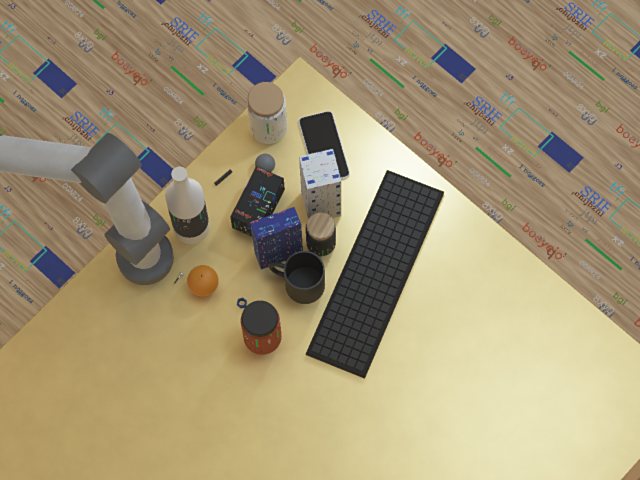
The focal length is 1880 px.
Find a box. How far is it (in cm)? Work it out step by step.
Position in the image: (321, 183)
Endpoints: (301, 186), (340, 182)
Size in the image = sqrt((340 - 301)**2 + (186 - 182)**2) = 39 px
True size ~ 7.9 cm
Depth = focal length * true size / size in the image = 1880 * 7.9 / 39 = 380.8 cm
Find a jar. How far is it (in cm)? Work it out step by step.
Position in the image: (267, 113)
Endpoints: (248, 114), (285, 111)
Size in the image = sqrt((285 - 248)**2 + (114 - 111)**2) = 37 px
True size ~ 7.6 cm
Depth = focal length * true size / size in the image = 1880 * 7.6 / 37 = 386.2 cm
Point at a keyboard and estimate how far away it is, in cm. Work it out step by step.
Position in the image: (375, 274)
Endpoints: (335, 366), (414, 180)
Size in the image = sqrt((414 - 335)**2 + (366 - 180)**2) = 202 px
True size ~ 43.2 cm
Depth = focal length * true size / size in the image = 1880 * 43.2 / 202 = 402.1 cm
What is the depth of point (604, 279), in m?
4.598
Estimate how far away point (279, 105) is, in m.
3.818
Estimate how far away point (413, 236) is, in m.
3.865
